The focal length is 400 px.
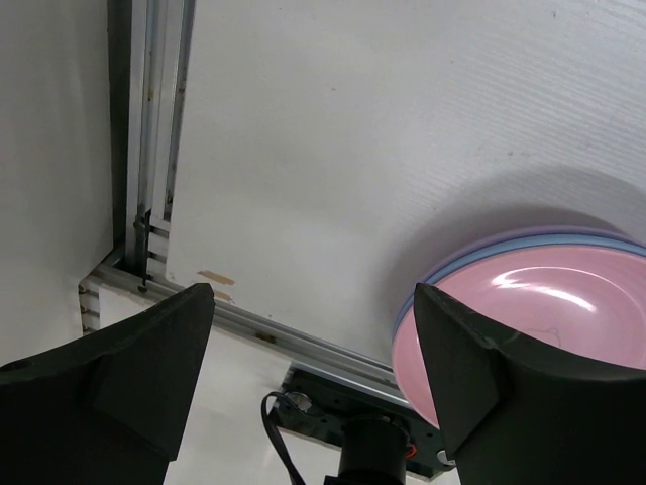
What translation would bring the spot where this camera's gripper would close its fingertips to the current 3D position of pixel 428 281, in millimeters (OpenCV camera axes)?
(72, 5, 105)

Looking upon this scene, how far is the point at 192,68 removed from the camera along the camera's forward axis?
235 millimetres

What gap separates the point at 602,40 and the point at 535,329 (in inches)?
7.39

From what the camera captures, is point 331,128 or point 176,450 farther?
point 331,128

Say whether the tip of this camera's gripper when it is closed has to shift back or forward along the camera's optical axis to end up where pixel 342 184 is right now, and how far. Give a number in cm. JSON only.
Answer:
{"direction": "forward", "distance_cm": 11.1}

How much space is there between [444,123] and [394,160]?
0.118ft

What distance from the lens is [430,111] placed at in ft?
0.736

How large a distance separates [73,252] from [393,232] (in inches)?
10.85

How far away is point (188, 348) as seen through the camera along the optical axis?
0.403ft

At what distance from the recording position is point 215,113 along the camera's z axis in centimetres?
25.0

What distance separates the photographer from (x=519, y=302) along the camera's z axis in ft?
0.916

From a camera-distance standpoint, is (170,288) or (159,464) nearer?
(159,464)

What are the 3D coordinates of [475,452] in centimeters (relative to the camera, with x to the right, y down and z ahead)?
(3.4, 4.6, 8.9)

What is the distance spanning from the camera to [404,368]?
0.973 ft

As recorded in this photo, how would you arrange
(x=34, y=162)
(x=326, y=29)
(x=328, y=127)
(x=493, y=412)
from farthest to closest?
(x=34, y=162)
(x=328, y=127)
(x=326, y=29)
(x=493, y=412)

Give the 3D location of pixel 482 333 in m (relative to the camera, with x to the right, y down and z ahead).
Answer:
(0.037, 0.020, 0.092)

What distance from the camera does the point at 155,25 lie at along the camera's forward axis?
0.267 m

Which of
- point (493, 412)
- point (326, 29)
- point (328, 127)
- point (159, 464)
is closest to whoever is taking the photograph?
point (493, 412)

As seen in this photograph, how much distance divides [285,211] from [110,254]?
0.222 m

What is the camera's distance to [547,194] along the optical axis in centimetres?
23.8

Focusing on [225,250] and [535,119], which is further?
[225,250]

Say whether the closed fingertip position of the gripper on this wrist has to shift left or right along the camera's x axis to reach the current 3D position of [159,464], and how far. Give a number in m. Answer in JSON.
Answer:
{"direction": "left", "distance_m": 0.038}

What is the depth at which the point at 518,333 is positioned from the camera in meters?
0.093

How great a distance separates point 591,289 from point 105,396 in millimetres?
280

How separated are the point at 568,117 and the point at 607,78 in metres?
0.023

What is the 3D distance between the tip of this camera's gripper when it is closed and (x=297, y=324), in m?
0.202

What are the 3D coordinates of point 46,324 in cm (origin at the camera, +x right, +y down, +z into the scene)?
(-24.6, 6.8, 34.5)
